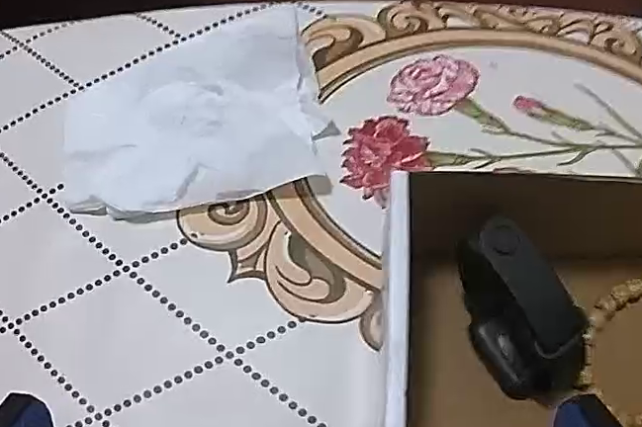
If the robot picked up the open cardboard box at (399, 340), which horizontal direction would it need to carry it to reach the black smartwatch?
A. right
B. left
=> A. right
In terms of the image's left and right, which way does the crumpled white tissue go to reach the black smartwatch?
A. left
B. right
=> B. right
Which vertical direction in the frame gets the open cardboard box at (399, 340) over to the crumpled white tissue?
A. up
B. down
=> A. up
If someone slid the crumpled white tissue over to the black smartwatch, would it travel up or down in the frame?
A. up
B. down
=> B. down
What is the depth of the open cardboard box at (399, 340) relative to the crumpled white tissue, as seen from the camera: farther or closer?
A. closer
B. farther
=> A. closer
